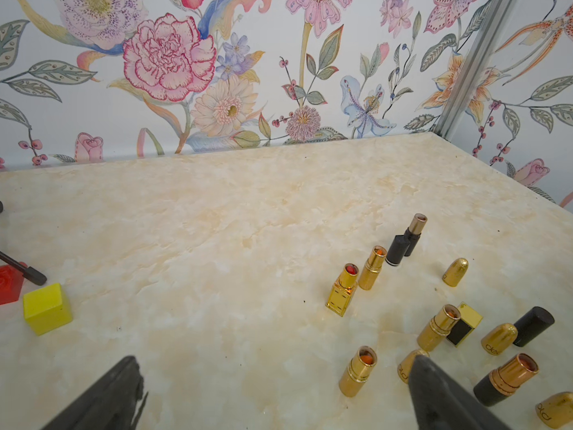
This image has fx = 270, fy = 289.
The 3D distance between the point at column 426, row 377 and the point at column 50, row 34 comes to 59.2 cm.
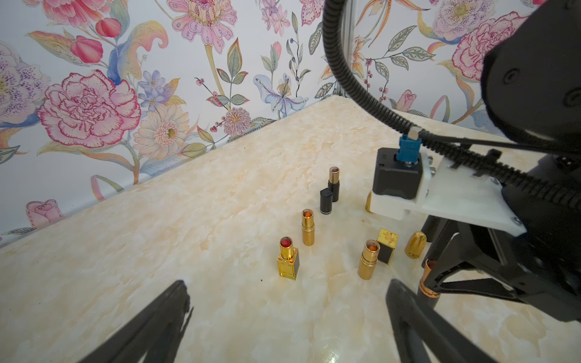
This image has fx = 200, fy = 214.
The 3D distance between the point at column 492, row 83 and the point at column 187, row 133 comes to 57.3 cm.
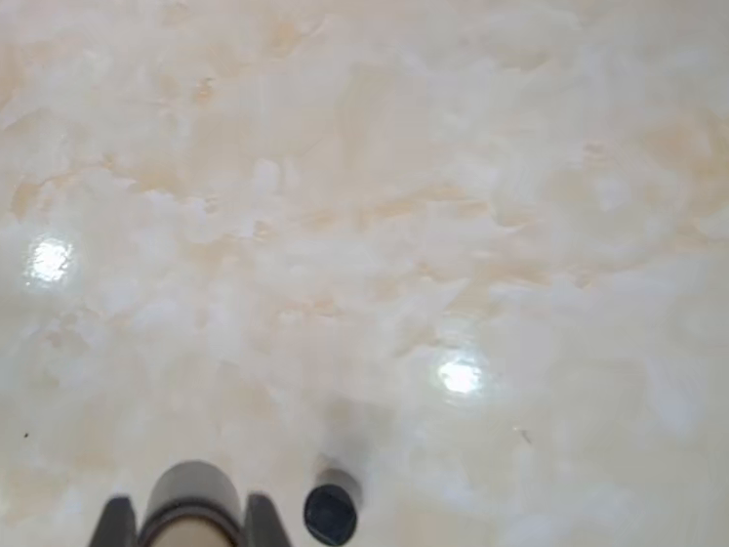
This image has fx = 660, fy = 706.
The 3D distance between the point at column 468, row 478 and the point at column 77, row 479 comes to 17.7 cm.
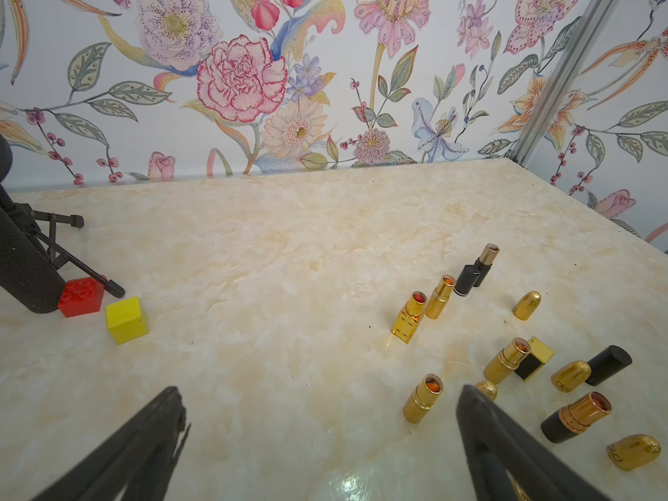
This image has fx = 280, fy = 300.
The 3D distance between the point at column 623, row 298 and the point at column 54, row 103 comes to 92.2 cm.
